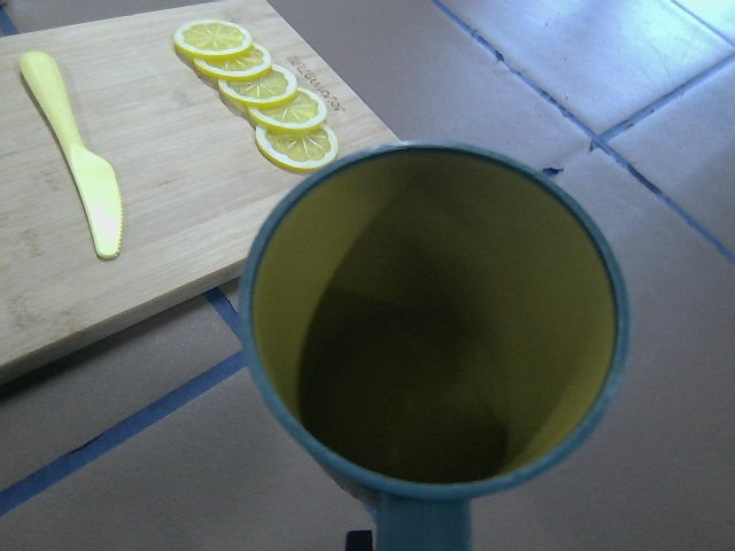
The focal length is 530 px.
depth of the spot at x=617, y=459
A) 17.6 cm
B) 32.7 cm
B) 32.7 cm
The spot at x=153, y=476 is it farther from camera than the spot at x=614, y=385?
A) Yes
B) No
A) Yes
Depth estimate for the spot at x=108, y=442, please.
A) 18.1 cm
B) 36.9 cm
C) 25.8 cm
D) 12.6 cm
C) 25.8 cm
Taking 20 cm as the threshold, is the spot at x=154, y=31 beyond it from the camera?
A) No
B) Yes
B) Yes
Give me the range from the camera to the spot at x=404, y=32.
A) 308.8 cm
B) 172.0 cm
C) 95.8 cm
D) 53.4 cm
D) 53.4 cm
